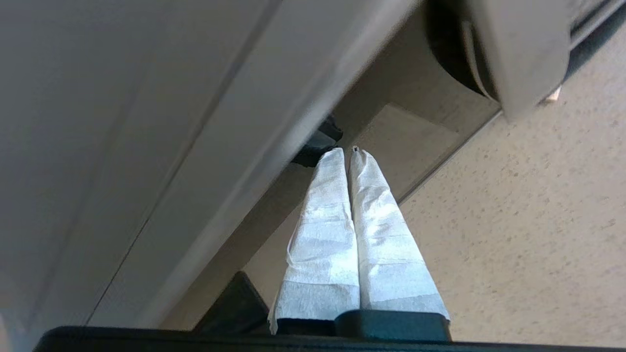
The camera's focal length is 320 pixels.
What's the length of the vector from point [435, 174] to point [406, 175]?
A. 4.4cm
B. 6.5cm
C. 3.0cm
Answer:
C
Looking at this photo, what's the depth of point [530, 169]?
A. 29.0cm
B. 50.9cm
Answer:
A
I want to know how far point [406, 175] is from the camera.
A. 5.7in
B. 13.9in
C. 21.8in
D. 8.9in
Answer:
B
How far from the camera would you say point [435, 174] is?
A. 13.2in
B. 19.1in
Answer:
A
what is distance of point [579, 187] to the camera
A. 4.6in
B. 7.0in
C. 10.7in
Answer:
C
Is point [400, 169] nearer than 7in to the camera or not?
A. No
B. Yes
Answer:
A
